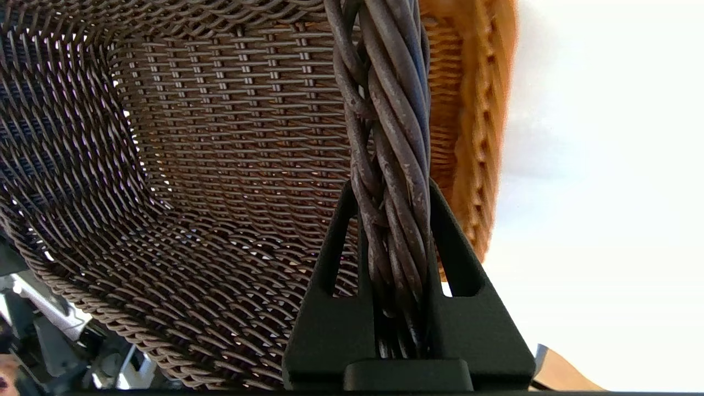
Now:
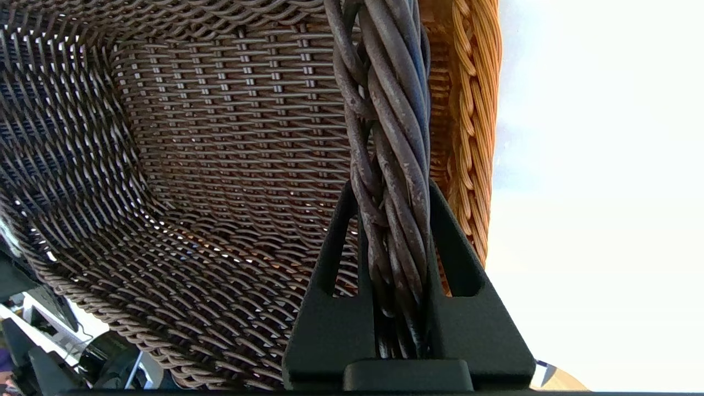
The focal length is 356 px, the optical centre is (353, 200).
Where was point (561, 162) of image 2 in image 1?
[560, 152]
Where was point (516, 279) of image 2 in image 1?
[512, 264]
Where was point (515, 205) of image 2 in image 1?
[515, 192]
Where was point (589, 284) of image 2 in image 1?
[581, 269]
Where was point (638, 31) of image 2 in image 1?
[635, 32]
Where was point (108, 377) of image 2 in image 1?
[108, 352]
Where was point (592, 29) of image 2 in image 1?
[594, 29]
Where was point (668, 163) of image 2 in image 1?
[657, 155]
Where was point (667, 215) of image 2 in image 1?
[654, 205]
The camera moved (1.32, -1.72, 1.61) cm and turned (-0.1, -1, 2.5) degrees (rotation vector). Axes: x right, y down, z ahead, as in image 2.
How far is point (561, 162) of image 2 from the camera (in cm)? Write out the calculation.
Match in image 1: (560, 152)
Lens distortion: small
Corrected for the turn = (560, 152) rotated by (0.1, 1, -2.5) degrees = (566, 142)
Disparity in y = 142 - 162 = -20 px
Pixels from centre = 142 - 200 = -58 px
Depth = (focal length * move down - pixels from centre * move ahead) / disparity = (356 * (-1.72) - (-58) * 1.61) / (-20) = (-612.32 - (-93.38)) / (-20) = -518.94 / (-20) = 25.9 cm
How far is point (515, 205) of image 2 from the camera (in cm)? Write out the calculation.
Match in image 1: (515, 192)
Lens distortion: small
Corrected for the turn = (515, 192) rotated by (0.1, 1, -2.5) degrees = (522, 184)
Disparity in y = 184 - 205 = -21 px
Pixels from centre = 184 - 200 = -16 px
Depth = (focal length * move down - pixels from centre * move ahead) / disparity = (356 * (-1.72) - (-16) * 1.61) / (-21) = (-612.32 - (-25.76)) / (-21) = -586.56 / (-21) = 27.9 cm
